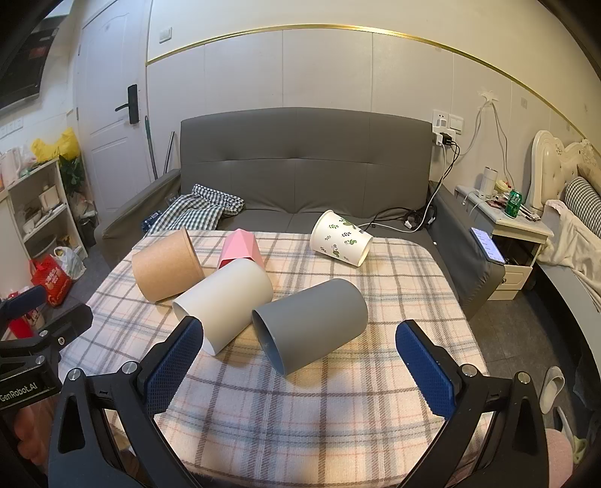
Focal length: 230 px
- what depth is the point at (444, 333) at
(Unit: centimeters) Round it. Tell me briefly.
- The point at (444, 333) lies at roughly 24 centimeters from the camera.
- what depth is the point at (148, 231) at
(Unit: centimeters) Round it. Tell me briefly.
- The point at (148, 231) lies at roughly 75 centimeters from the camera.
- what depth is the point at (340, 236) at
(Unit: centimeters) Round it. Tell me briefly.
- The point at (340, 236) lies at roughly 34 centimeters from the camera.
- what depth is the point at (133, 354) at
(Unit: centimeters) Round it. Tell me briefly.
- The point at (133, 354) lies at roughly 21 centimeters from the camera.
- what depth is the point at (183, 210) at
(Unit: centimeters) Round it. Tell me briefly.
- The point at (183, 210) lies at roughly 85 centimeters from the camera.
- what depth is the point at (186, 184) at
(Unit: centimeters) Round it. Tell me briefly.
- The point at (186, 184) lies at roughly 101 centimeters from the camera.
